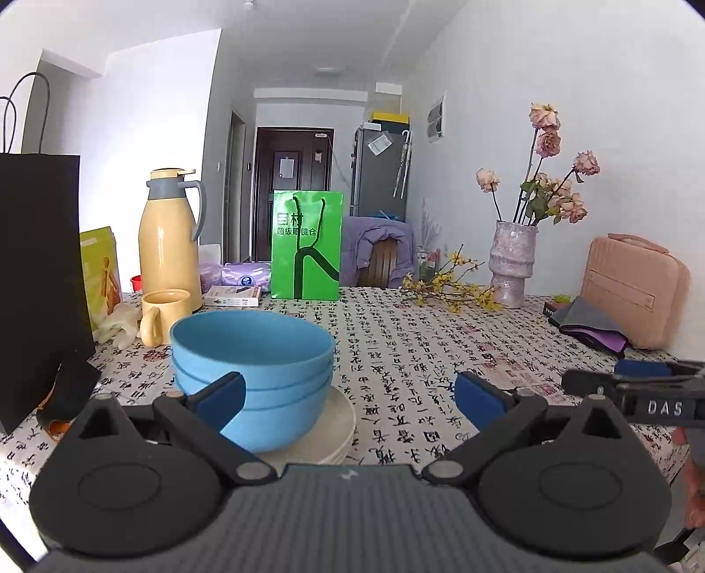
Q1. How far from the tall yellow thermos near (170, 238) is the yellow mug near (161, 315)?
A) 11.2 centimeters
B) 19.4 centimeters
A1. B

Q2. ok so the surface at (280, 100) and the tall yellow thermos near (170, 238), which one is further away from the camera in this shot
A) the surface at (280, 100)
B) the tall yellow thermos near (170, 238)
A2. A

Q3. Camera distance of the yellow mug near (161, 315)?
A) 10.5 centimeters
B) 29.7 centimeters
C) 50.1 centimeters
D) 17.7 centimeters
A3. C

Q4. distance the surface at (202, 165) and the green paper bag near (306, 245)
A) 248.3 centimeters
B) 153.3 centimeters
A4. A

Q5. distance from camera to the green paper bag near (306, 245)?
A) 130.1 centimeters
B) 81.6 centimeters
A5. B

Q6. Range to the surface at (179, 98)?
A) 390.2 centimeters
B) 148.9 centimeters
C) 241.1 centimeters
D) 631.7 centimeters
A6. C

